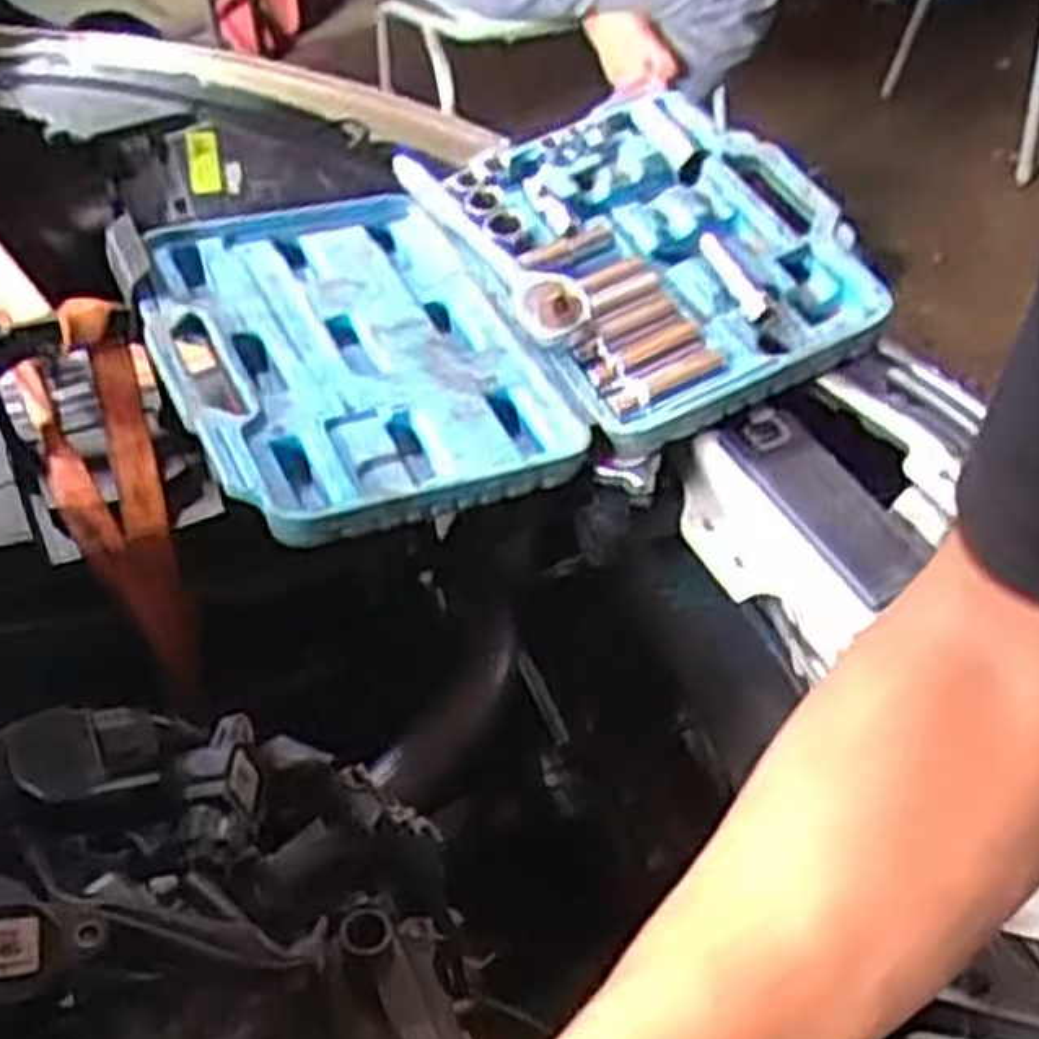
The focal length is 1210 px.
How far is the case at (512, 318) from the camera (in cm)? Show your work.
Opposite edges: (168, 397), (853, 229)
Physical span ≈ 40.1 cm
Span in pixels = sqrt((853 - 168)^2 + (397 - 229)^2) = 705 px
Distance from the camera = focal length * physical span / span in pixels = 1210 * 40.1 / 705 = 68.8 cm
